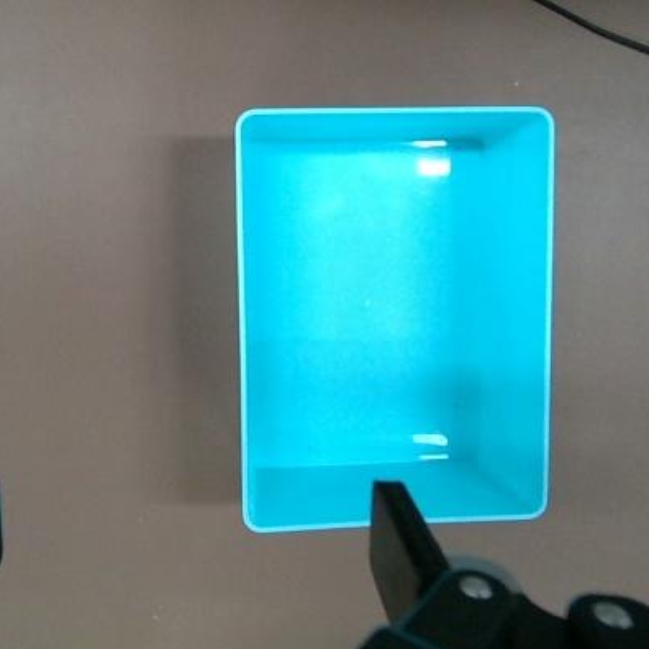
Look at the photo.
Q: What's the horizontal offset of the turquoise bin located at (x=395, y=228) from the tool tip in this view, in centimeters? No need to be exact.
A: Around 16 cm to the right.
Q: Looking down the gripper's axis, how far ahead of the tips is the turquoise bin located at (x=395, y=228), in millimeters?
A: Roughly 416 mm ahead of the tips.
